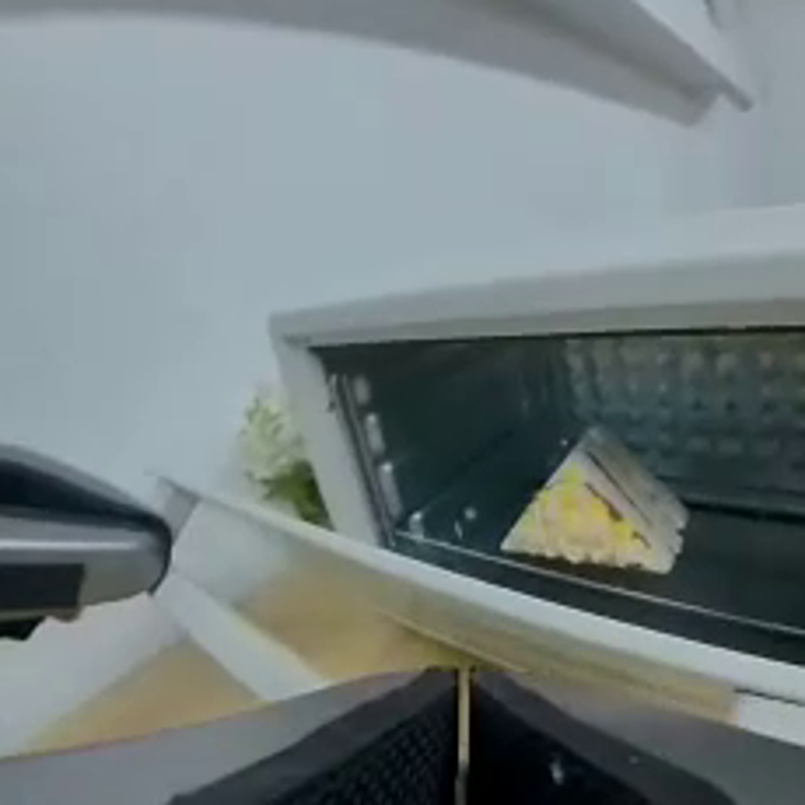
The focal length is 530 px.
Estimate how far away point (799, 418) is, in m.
0.388
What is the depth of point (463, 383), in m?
0.458
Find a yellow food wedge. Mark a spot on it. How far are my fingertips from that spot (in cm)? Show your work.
Where the fingertips would meet: pixel (421, 662), depth ≈ 10.7 cm
Yellow food wedge: pixel (600, 509), depth ≈ 28.2 cm
Forward = object depth − fingertip depth = 28.2 − 10.7 = 17.5 cm
Right of the fingertips ≈ 8.7 cm
Down from the fingertips ≈ -0.1 cm
Straight-line distance = √(forward² + right² + down²) = √(17.5² + 8.7² + (-0.1)²) = 19.5 cm
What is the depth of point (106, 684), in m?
0.411
